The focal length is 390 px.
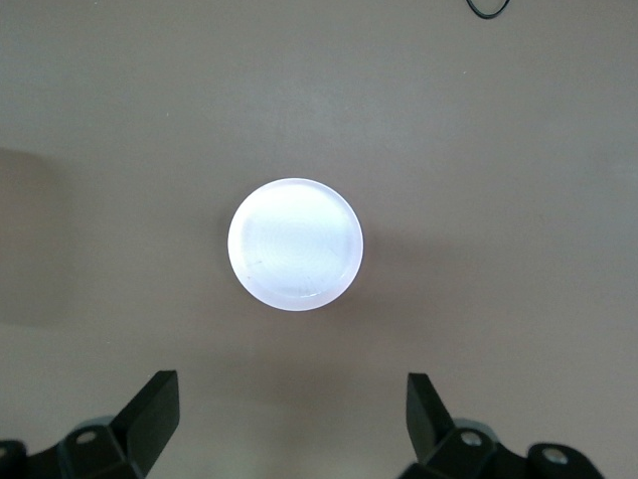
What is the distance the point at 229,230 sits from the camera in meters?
0.539

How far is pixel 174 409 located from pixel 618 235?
0.614 meters

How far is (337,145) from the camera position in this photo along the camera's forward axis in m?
0.526

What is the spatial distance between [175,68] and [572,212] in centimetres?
57.2

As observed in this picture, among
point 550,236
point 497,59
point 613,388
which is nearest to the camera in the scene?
point 497,59

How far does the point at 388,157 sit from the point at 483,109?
5.46 inches

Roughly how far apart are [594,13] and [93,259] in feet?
2.458

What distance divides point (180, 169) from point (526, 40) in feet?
1.598

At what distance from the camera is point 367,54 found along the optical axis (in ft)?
1.654

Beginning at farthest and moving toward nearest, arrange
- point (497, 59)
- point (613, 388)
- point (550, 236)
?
1. point (613, 388)
2. point (550, 236)
3. point (497, 59)

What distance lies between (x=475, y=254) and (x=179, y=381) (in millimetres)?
480

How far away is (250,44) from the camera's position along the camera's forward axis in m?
0.506

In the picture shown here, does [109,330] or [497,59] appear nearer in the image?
[497,59]

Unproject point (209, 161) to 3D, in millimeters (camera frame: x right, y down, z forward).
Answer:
(-150, -107, 535)

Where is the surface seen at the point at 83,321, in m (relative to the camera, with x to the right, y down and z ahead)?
(-0.354, 0.123, 0.582)

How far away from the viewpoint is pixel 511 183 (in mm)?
527

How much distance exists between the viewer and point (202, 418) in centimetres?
60.5

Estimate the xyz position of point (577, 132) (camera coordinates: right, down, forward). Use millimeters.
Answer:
(344, -143, 512)

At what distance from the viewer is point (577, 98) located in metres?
0.504

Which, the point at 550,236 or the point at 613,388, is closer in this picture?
the point at 550,236

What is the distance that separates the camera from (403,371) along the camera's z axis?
58.1cm

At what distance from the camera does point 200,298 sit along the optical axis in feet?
1.871

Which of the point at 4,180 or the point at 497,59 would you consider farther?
the point at 4,180
